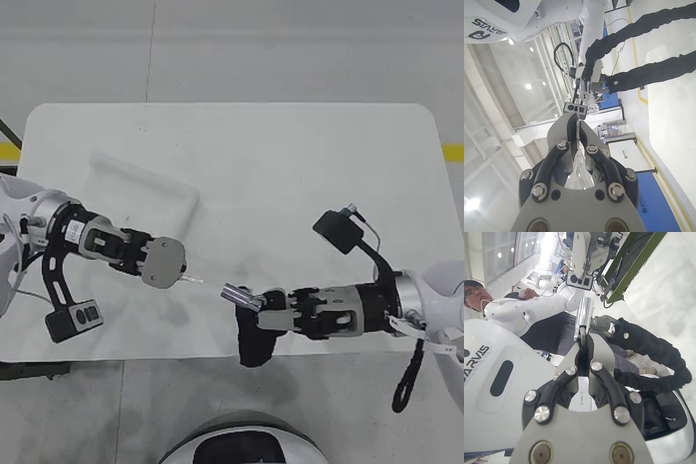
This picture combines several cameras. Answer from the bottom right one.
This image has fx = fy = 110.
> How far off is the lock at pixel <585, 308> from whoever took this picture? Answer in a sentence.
The lock at pixel <585, 308> appears at a camera distance of 12.0 cm.
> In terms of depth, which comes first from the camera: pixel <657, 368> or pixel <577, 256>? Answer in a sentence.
Between pixel <657, 368> and pixel <577, 256>, the one closer to the camera is pixel <577, 256>.
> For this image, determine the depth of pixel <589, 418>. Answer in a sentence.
The depth at pixel <589, 418> is 5.8 cm.
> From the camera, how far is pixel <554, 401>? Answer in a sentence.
The camera is separated from pixel <554, 401> by 6.6 cm.
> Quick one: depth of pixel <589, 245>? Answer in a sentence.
Pixel <589, 245> lies at roughly 12.0 cm from the camera.
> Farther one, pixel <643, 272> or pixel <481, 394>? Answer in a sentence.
Comparing how far pixel <643, 272> and pixel <481, 394> are from the camera, the farther is pixel <643, 272>.
